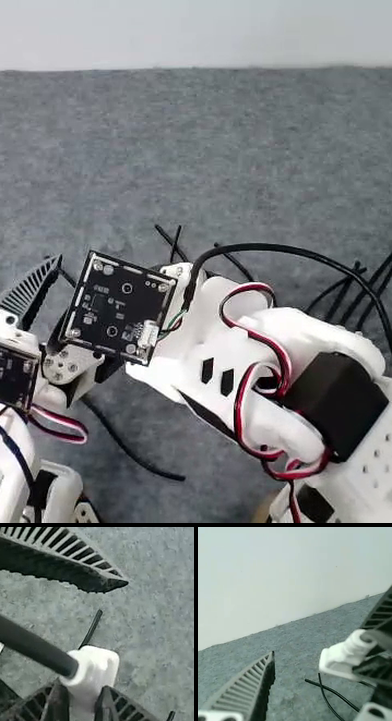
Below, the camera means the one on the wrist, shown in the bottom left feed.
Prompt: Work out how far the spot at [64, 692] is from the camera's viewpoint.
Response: Looks like 12.2 cm.

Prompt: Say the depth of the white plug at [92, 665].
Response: Its depth is about 12.5 cm.

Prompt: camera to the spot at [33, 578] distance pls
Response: About 37.8 cm.

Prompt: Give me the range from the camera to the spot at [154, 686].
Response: 38.3 cm.

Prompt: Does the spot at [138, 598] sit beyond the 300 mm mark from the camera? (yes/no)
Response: yes

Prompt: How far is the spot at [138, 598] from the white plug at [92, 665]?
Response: Estimated: 30.0 cm.

